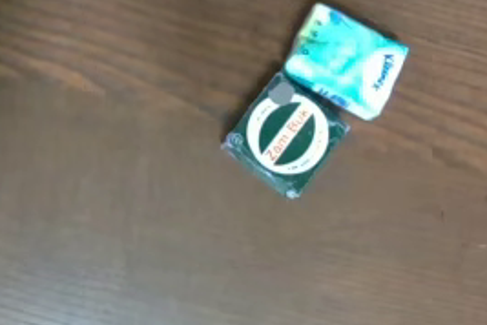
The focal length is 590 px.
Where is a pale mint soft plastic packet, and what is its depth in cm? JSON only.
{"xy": [347, 61], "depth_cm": 40.1}
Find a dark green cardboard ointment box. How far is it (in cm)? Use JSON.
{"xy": [281, 141], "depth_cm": 40.0}
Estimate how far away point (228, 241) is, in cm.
41.8
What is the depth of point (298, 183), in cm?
40.1
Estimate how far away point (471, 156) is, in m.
0.438
